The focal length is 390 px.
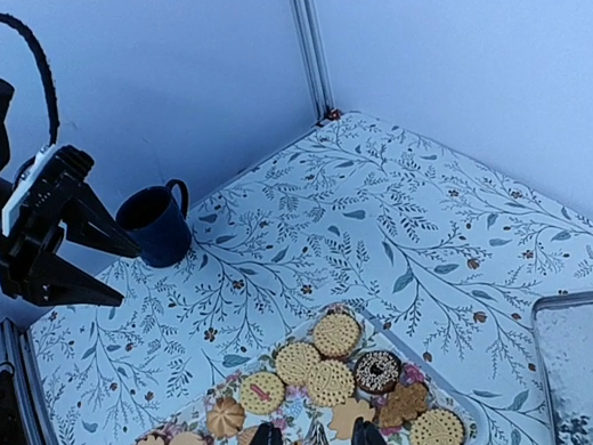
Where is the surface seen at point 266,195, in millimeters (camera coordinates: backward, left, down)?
(-602, 47, -42)

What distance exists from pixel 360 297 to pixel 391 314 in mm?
42

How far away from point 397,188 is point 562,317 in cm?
29.2

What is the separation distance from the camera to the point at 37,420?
0.399m

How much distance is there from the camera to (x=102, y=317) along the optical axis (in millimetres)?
494

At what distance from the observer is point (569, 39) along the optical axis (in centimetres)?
33.2

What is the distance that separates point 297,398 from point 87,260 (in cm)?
42.1

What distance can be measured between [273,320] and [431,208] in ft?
0.845

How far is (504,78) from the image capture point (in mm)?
438

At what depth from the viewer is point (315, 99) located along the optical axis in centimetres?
76.7

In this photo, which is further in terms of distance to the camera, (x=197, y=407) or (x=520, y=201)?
(x=520, y=201)

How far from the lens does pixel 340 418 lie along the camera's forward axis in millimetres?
321

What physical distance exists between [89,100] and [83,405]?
0.420 meters

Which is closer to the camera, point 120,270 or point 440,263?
point 440,263

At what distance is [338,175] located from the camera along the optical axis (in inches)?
23.64

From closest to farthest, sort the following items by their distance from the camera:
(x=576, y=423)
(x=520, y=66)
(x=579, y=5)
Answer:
(x=576, y=423) → (x=579, y=5) → (x=520, y=66)

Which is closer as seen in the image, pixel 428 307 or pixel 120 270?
pixel 428 307

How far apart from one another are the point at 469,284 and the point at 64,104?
1.940 ft

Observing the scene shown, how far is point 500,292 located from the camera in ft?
1.275

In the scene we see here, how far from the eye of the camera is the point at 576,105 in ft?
1.219

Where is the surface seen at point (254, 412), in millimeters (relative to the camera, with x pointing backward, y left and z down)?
(-347, 42, 185)

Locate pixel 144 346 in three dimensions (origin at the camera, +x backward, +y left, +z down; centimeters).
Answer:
(-44.4, 19.2, 15.3)

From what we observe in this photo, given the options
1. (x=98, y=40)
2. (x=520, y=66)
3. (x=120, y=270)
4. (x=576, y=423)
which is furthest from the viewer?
(x=120, y=270)
